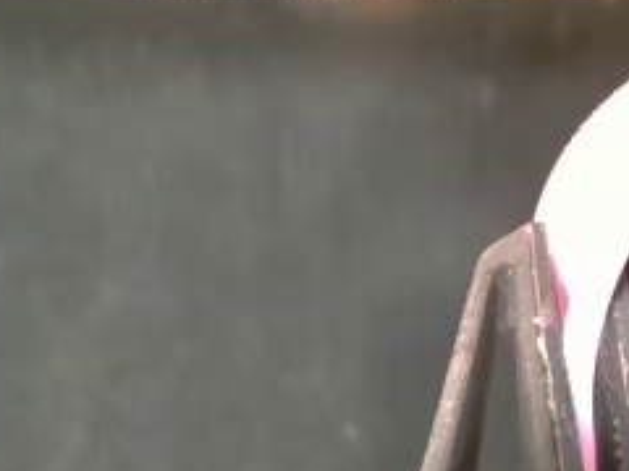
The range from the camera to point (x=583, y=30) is 24.9 cm.
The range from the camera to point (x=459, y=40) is 25.1 cm.
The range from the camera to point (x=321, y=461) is 24.6 cm.
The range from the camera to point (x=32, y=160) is 25.7 cm.
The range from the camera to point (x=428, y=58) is 25.1 cm.
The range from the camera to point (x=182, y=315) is 25.1 cm.
